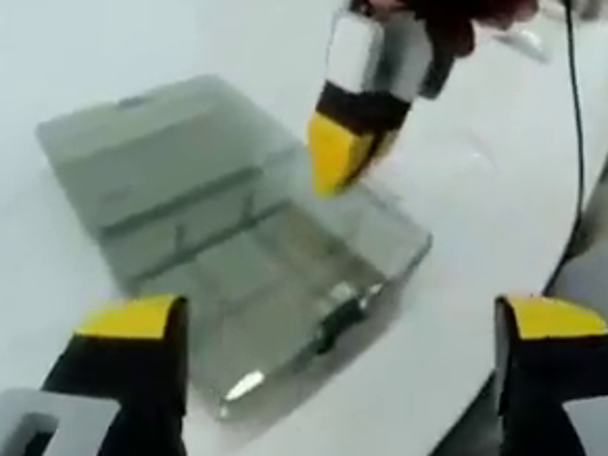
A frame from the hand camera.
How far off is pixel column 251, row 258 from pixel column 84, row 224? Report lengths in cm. 11
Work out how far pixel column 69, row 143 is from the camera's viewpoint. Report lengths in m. 0.29
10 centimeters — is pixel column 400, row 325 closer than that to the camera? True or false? False.
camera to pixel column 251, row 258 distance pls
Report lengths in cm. 29
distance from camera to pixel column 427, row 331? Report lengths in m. 0.28
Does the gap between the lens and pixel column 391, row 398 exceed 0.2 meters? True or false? True.
